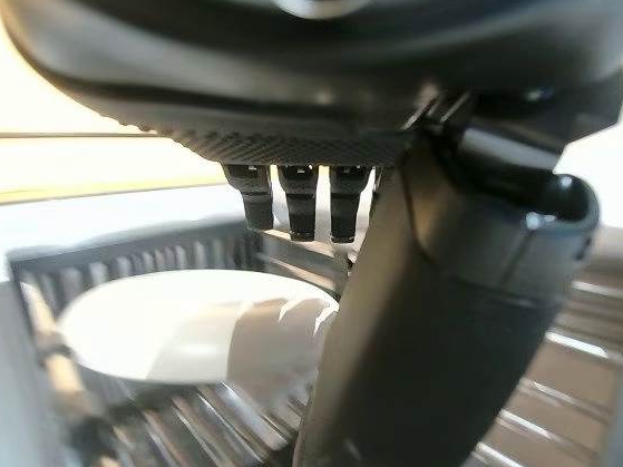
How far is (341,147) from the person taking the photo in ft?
0.247

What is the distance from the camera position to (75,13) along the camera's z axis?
0.046 m

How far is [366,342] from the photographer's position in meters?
0.062

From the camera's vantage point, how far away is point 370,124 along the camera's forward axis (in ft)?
0.205

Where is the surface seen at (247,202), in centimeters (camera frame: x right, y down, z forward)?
(-2.6, -1.3, 14.6)

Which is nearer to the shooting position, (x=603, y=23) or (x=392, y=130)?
(x=603, y=23)

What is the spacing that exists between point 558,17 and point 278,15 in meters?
0.035

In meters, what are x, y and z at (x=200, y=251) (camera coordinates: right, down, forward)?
(-0.137, 0.023, 0.434)

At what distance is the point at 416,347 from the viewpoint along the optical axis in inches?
2.29

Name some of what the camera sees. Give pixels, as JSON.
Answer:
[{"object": "cream plate", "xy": [179, 336]}]

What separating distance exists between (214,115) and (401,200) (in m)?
0.034

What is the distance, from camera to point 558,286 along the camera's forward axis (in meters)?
0.052

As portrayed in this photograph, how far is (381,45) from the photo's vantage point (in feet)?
0.155

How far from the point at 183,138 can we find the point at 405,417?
0.072m

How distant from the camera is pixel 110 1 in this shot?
0.045m
